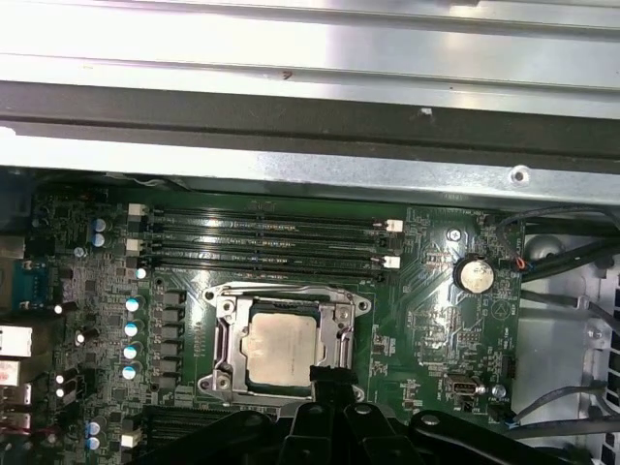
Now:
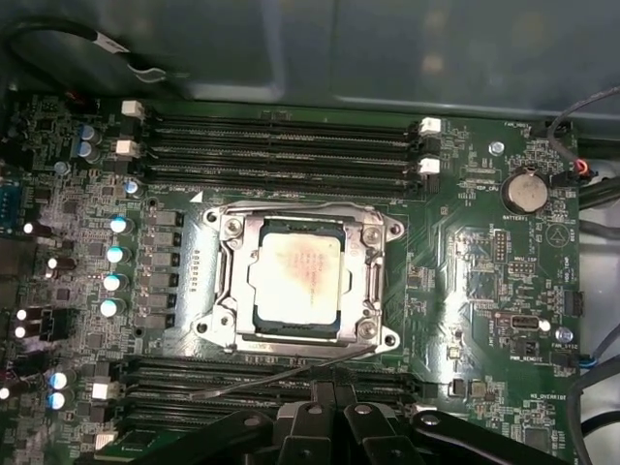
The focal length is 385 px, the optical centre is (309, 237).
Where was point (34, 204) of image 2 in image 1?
[59, 283]
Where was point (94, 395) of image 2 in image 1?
[123, 443]
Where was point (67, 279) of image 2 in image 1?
[92, 345]
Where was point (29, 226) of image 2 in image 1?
[59, 308]
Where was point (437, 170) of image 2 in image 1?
[397, 266]
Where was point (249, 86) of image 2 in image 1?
[237, 185]
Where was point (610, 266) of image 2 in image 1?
[546, 330]
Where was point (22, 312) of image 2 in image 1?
[60, 377]
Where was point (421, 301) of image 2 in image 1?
[383, 364]
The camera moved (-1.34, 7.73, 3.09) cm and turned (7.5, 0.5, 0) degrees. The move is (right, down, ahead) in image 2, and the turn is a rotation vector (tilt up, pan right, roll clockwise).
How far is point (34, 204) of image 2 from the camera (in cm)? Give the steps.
Same point in image 1: (59, 283)
Lens distortion: small
With the camera's turn undone = (59, 283) rotated by (-7.5, -0.5, 0) degrees = (48, 336)
Disparity in y = 336 - 204 = 132 px
Pixels from centre = 336 - 237 = 99 px
Depth = (focal length × move down - pixels from centre × move ahead) / disparity = (385 × 7.73 - 99 × 3.09) / 132 = (2976.05 - 305.91) / 132 = 2670.14 / 132 = 20.2 cm
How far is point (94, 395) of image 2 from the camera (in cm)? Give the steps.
Same point in image 1: (123, 443)
Lens distortion: small
With the camera's turn undone = (123, 443) rotated by (-7.5, -0.5, 0) degrees = (103, 514)
Disparity in y = 514 - 395 = 119 px
Pixels from centre = 514 - 237 = 277 px
Depth = (focal length × move down - pixels from centre × move ahead) / disparity = (385 × 7.73 - 277 × 3.09) / 119 = (2976.05 - 855.93) / 119 = 2120.12 / 119 = 17.8 cm
